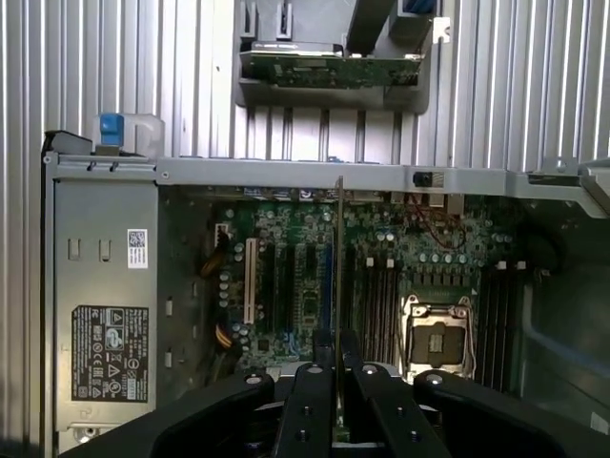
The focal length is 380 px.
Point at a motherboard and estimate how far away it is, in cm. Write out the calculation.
Pixel: (414, 255)
Edges: (217, 286), (479, 286)
Size in pixels = 479 - 217 = 262 px
Real size ≈ 27.4 cm
Depth = focal length × real size / size in pixels = 380 × 27.4 / 262 = 39.7 cm
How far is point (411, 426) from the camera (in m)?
0.079
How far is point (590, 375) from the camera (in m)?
0.301
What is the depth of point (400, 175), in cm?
23.8
